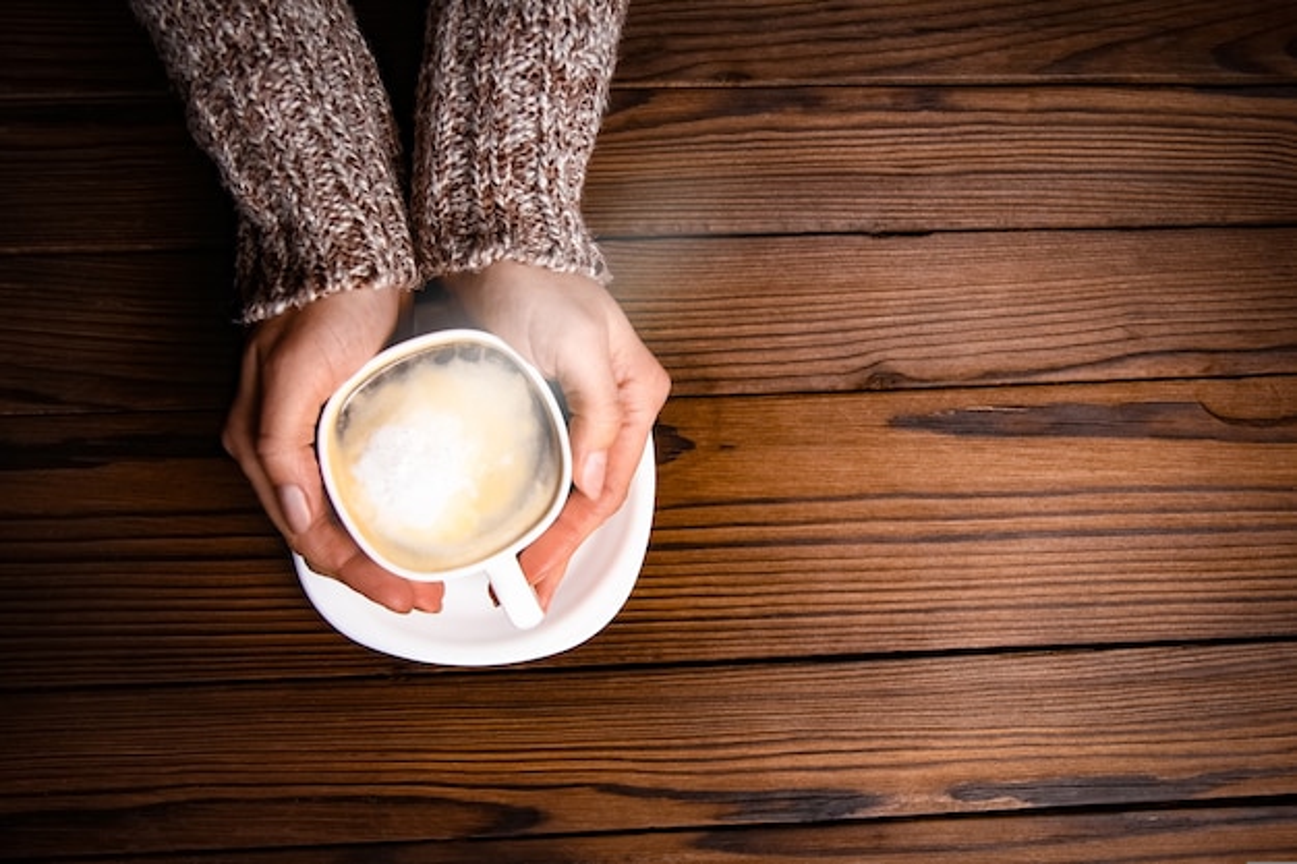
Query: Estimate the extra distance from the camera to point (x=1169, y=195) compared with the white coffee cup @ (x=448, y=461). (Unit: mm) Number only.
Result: 213
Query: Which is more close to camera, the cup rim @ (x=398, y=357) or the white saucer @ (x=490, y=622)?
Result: cup rim
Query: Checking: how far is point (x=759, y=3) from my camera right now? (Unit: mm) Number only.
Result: 855
